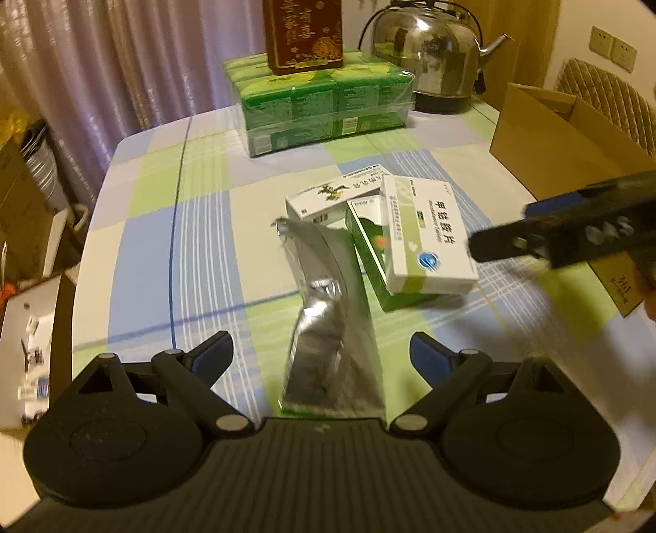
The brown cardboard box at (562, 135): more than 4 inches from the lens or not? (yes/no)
Yes
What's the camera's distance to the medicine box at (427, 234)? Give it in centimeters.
Somewhere near 23.7 centimeters.
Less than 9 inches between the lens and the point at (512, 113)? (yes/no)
No
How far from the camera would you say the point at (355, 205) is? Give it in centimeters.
Maybe 29.4 centimeters.
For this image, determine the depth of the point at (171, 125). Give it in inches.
Close to 19.4 inches.
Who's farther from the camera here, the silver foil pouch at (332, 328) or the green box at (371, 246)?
The green box, by depth.
